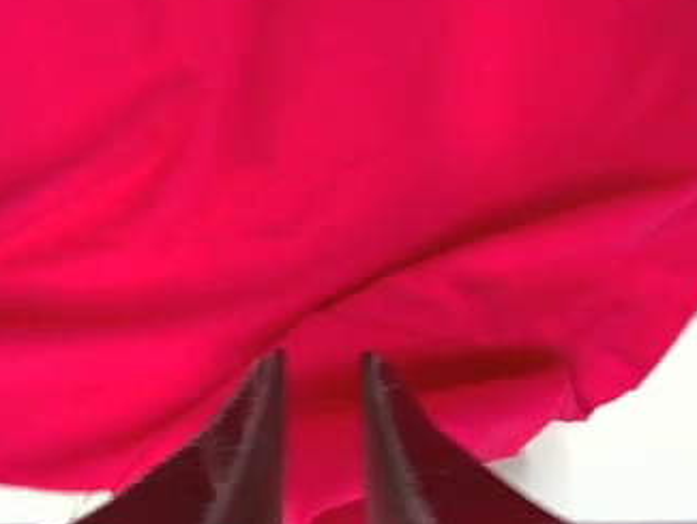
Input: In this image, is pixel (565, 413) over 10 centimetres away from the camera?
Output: Yes.
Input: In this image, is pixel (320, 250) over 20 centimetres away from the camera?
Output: Yes.
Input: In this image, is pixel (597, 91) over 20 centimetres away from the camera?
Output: Yes.
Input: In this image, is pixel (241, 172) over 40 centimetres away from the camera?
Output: No.
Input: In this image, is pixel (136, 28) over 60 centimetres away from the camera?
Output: No.
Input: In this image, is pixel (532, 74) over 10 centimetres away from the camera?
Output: Yes.
